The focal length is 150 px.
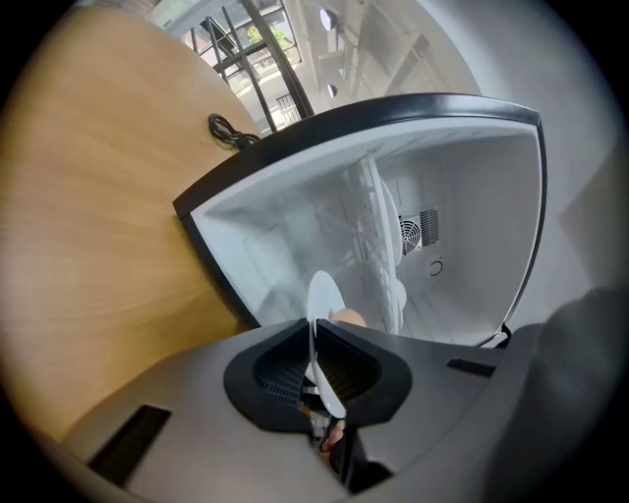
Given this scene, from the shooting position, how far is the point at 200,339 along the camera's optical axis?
139mm

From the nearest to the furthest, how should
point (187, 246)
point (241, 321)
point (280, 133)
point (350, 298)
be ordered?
point (280, 133)
point (187, 246)
point (241, 321)
point (350, 298)

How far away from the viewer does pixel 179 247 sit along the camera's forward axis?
149 millimetres

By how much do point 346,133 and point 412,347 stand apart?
13.1 centimetres

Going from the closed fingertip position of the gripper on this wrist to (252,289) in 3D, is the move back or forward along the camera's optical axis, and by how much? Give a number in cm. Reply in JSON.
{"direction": "forward", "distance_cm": 7.9}

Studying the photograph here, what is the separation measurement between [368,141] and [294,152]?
0.052m

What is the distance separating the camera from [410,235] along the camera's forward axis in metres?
0.307

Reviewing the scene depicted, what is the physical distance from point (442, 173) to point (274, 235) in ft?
1.227

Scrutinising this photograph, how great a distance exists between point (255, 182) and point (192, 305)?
0.529ft

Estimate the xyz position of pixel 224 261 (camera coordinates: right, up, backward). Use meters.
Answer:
(-0.099, -0.015, -0.157)

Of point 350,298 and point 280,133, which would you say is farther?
point 350,298

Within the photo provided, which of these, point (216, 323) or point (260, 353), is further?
point (216, 323)

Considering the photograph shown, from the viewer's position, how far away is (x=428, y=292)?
1.094 feet

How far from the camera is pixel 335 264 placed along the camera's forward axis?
1.166ft

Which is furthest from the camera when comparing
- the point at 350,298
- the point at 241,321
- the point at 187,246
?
the point at 350,298

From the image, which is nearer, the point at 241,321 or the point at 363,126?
the point at 363,126

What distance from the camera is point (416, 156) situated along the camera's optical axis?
9.17 inches

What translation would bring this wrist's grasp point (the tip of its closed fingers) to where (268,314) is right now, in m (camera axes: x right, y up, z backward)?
(-0.071, -0.045, -0.097)

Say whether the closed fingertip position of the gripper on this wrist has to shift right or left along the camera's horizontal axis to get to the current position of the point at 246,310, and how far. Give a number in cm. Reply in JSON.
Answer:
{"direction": "left", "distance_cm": 9.3}

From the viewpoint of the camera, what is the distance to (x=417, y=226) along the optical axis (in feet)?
0.973

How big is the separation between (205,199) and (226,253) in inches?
2.66

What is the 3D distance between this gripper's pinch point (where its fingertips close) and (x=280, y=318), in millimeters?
149

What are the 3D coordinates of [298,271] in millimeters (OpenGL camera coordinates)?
(-31, -54, -347)

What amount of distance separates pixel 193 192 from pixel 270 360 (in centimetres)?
15.0

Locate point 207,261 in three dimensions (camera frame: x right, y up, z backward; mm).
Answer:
(-118, -15, -151)

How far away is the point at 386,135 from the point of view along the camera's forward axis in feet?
0.266

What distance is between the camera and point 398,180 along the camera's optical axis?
0.264 meters
